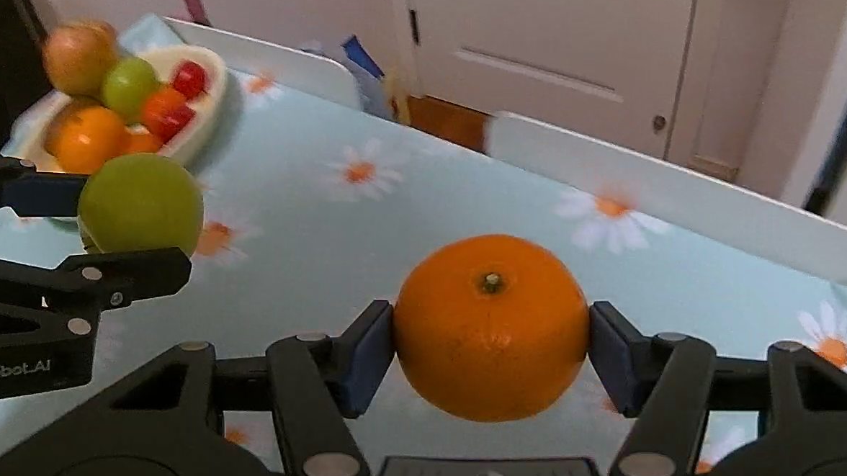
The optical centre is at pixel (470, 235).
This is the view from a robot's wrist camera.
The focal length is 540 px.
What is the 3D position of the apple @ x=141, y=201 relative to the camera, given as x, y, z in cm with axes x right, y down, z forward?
(-12.5, 0.6, 16.6)
